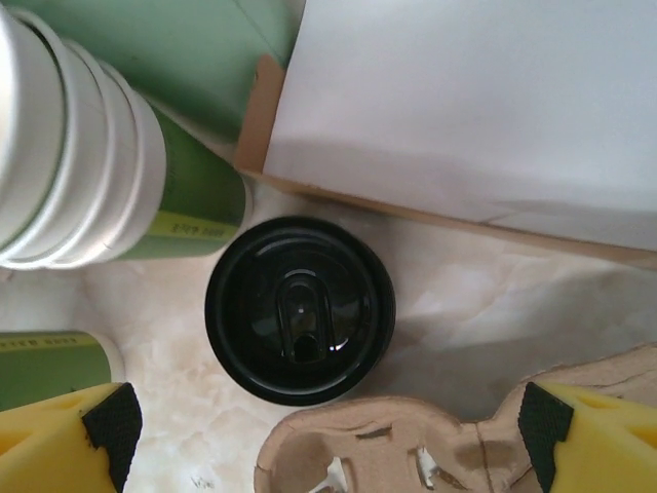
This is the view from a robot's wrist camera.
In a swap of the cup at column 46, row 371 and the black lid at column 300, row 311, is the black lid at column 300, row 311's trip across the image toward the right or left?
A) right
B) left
B
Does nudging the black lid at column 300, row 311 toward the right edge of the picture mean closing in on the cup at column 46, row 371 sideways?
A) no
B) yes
A
